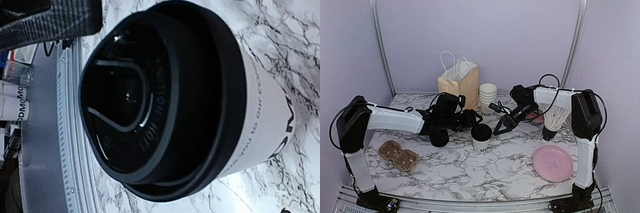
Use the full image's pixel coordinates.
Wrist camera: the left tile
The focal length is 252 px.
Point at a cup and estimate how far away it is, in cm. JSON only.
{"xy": [189, 96], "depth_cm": 7.9}
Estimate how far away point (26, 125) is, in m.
0.65
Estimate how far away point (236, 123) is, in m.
0.09
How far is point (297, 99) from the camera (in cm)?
17.7
